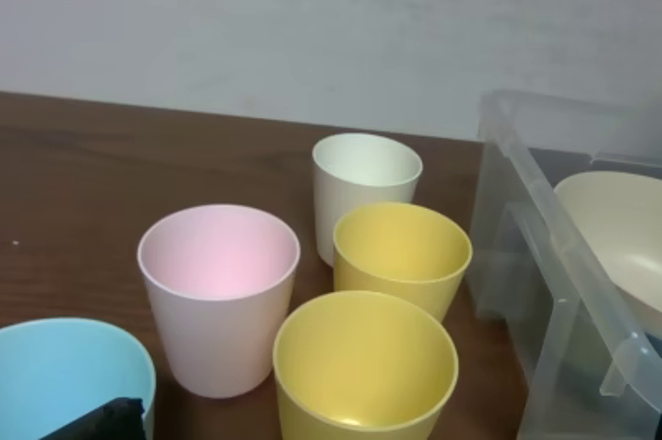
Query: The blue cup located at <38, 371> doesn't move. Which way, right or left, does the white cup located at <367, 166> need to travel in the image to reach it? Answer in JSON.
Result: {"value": "left"}
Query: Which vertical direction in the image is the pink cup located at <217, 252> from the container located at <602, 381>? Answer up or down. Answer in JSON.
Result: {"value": "up"}
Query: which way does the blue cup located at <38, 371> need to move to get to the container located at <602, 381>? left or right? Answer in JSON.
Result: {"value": "right"}
